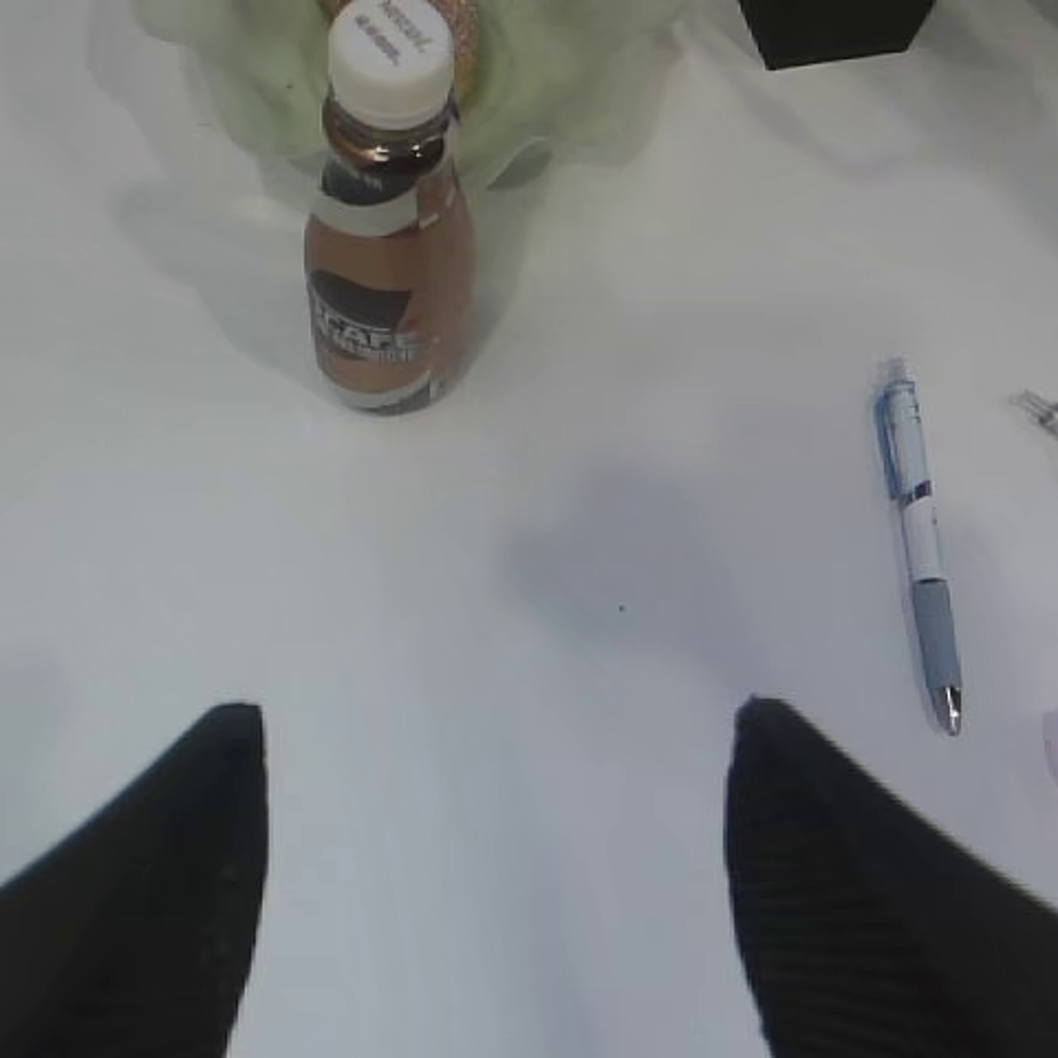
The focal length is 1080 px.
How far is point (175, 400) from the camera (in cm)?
41.2
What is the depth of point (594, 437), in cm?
42.1
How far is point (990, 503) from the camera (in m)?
0.425
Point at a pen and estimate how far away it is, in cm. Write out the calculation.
Location: (902, 430)
Opposite edges: (890, 365), (949, 733)
Size in the image = √((949 − 890)² + (733 − 365)²) = 373 px
Real size ≈ 14.8 cm
Depth = focal length × real size / size in the image = 1080 × 14.8 / 373 = 42.9 cm
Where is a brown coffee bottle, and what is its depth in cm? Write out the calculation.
Location: (386, 230)
Opposite edges: (314, 207), (466, 207)
Size in the image = 466 − 314 = 152 px
Real size ≈ 4.6 cm
Depth = focal length × real size / size in the image = 1080 × 4.6 / 152 = 32.7 cm
